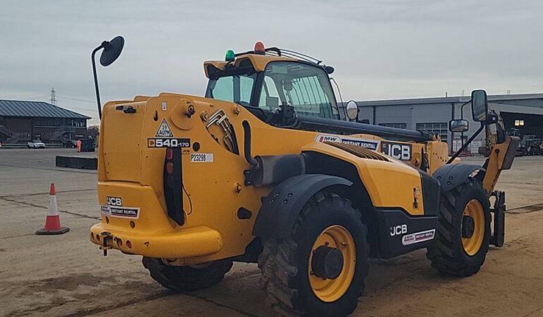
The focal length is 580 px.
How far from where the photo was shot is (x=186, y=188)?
4.36 m

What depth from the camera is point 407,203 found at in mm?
5450

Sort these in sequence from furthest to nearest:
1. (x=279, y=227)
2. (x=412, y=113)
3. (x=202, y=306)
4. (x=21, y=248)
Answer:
1. (x=412, y=113)
2. (x=21, y=248)
3. (x=202, y=306)
4. (x=279, y=227)

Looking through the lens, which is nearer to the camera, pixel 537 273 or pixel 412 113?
pixel 537 273

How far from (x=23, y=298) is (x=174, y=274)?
1.46 m

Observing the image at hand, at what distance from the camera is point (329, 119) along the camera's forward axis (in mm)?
5767

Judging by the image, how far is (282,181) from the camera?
4.88 m

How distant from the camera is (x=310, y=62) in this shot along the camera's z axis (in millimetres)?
5910

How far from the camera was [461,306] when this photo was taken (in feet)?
17.2

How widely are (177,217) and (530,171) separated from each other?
79.5 feet

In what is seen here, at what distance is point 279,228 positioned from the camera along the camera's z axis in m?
4.36

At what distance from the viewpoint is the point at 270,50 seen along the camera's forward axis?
584 centimetres

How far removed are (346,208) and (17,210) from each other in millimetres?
9266

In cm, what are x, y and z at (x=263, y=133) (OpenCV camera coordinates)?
(-7, -21, 495)

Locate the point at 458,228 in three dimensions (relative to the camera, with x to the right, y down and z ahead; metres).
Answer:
(1.96, 0.74, 6.14)

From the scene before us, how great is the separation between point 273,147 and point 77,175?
1814cm

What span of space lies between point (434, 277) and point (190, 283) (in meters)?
2.65

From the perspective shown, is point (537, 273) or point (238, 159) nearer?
point (238, 159)

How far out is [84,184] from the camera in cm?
1787

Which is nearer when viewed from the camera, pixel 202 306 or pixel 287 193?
pixel 287 193

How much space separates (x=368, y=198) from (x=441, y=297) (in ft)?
4.19

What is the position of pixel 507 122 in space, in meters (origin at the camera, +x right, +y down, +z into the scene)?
(21.78, -3.34, 53.78)

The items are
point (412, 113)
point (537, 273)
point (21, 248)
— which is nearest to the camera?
point (537, 273)
